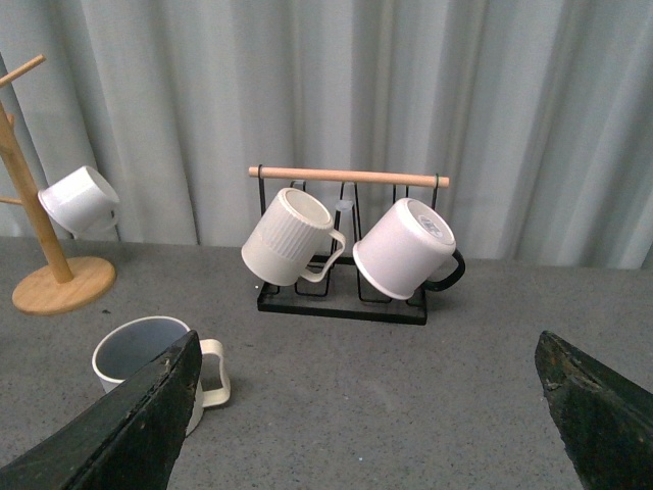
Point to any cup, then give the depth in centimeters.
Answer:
(131, 345), 38.2 centimetres
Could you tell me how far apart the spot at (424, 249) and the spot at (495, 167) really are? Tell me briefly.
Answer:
Estimated: 26.6 centimetres.
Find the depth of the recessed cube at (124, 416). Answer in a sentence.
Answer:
I can't find the recessed cube in this picture.
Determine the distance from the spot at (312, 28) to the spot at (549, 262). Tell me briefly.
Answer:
Looks like 52.8 centimetres.
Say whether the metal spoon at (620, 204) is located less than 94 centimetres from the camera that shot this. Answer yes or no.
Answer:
There isn't a metal spoon in this view.
